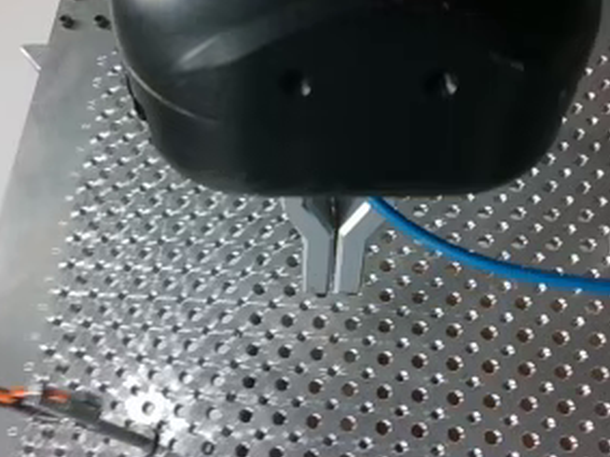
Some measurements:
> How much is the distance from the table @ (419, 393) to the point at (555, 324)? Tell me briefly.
Looks like 3.5 in.
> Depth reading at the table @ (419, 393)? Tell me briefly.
The table @ (419, 393) sits about 15.1 in away.
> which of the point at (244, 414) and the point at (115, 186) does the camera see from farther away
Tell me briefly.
I'd go with the point at (115, 186).
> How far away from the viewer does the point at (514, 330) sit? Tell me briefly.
About 15.4 in.
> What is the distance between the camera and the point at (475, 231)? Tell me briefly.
Roughly 16.5 in.
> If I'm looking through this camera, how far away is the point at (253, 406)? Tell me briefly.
I'd say 15.2 in.
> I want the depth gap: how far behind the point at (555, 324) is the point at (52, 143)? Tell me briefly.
Roughly 3.4 in.
